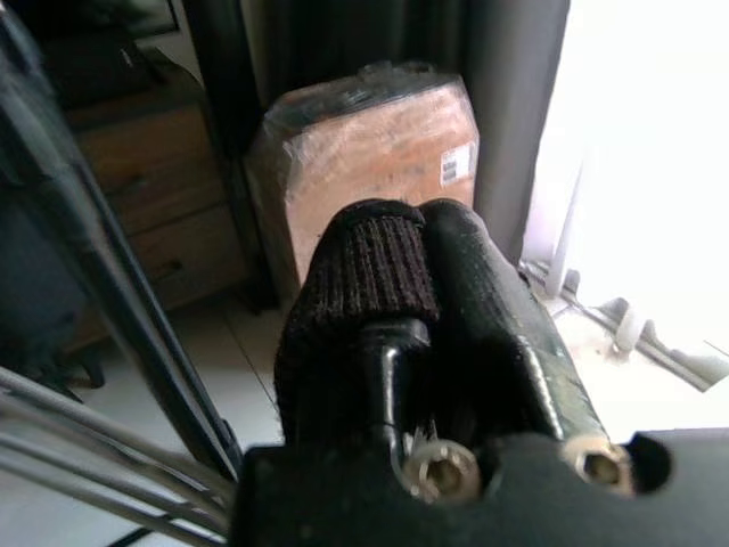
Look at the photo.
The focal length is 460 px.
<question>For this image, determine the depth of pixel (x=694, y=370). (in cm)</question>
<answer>91.5 cm</answer>
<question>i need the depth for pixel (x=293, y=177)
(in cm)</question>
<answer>69.2 cm</answer>
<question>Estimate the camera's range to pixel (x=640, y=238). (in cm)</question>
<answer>86.7 cm</answer>
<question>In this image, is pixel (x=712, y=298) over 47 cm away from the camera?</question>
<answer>yes</answer>
